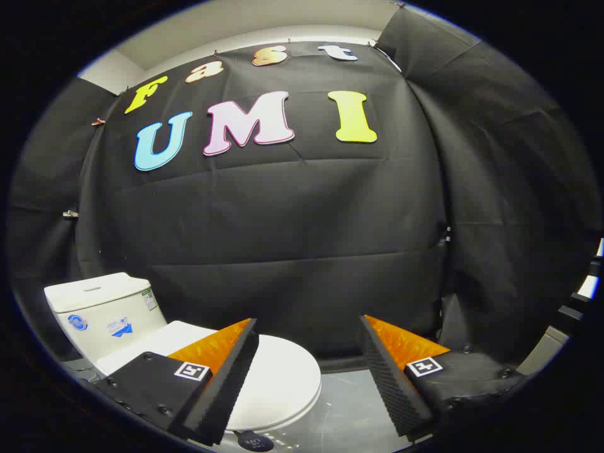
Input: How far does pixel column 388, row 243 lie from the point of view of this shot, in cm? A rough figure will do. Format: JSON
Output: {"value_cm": 67}
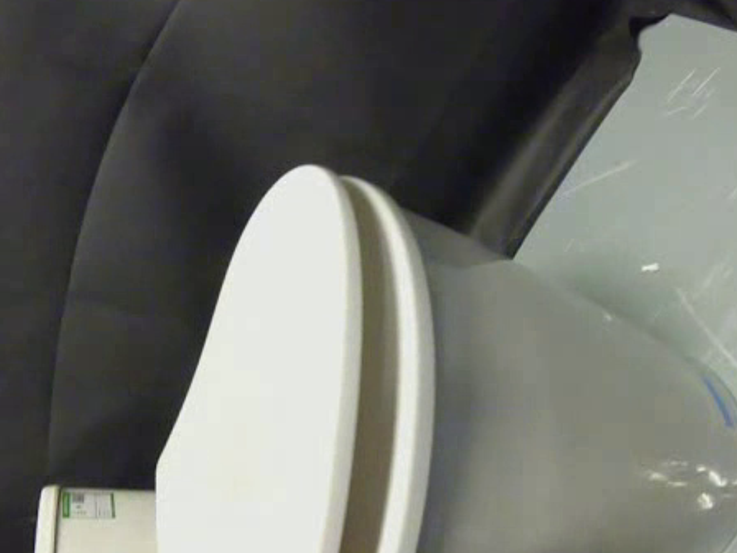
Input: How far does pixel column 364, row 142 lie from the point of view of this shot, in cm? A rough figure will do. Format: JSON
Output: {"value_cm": 68}
